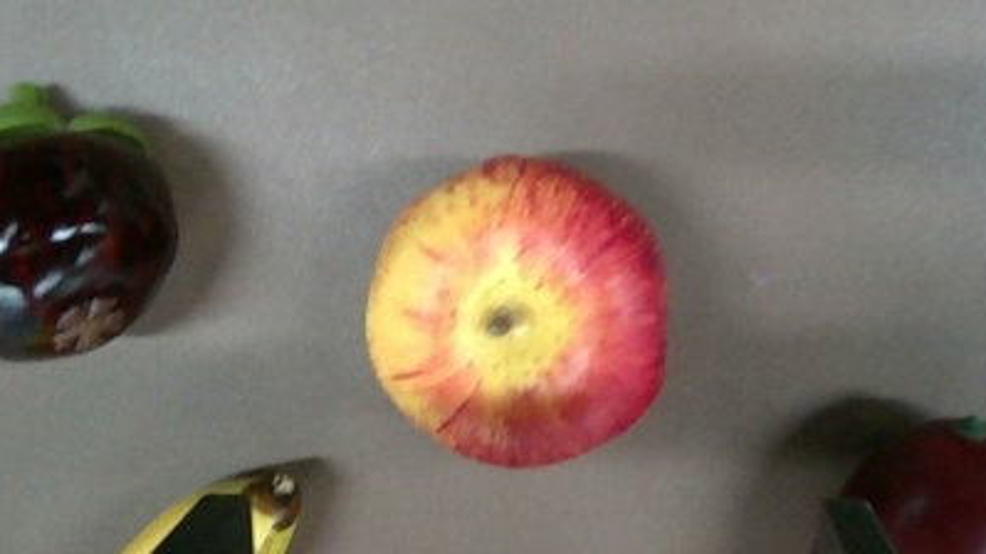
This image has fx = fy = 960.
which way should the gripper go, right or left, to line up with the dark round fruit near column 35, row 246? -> Left.
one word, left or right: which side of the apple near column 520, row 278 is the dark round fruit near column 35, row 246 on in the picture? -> Left.
